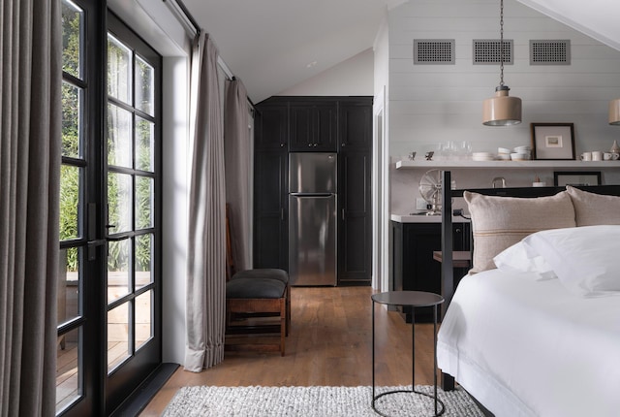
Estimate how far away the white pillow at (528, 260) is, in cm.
214.6
